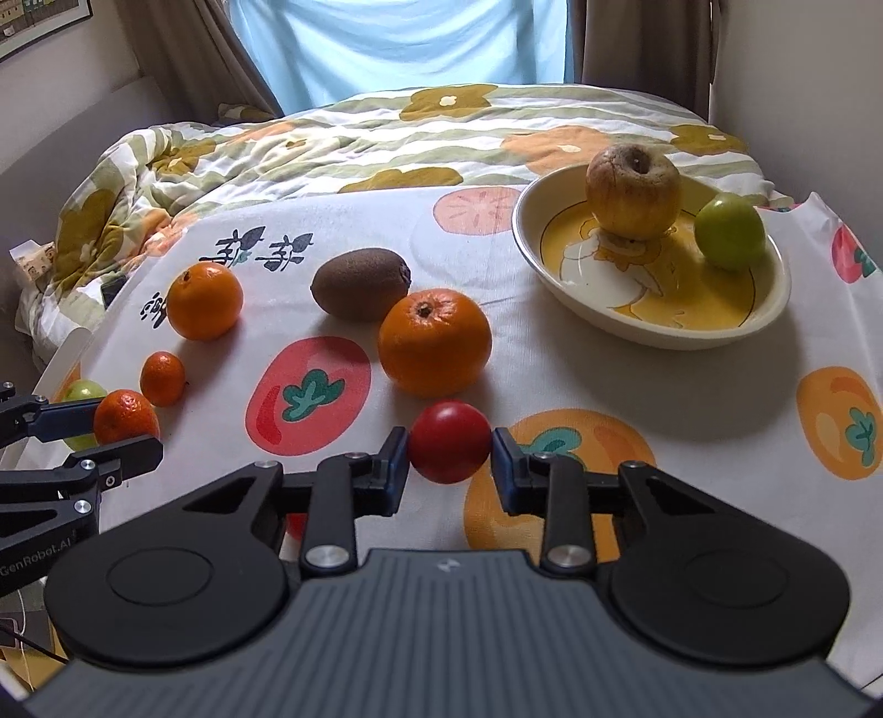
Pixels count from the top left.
Which direction, left or right from the camera's perspective, does the small green fruit @ (728, 228) travel if someone pushes it directly toward the kiwi? Left.
Wiping the photo from its right edge toward its left edge, which gets reached sooner, the red cherry tomato @ (448, 442) or the small green fruit @ (728, 228)? The small green fruit.
If the photo is trimmed a little at a time from the bottom, which of the red cherry tomato @ (448, 442) or the kiwi gets cut off first? The red cherry tomato.
If the camera were focused on the red cherry tomato @ (448, 442), would switching to the kiwi mean focusing farther away? Yes.
Zoomed in at the top of this image and scrolling down, which of the kiwi or the red cherry tomato @ (448, 442) comes into view first? The kiwi.
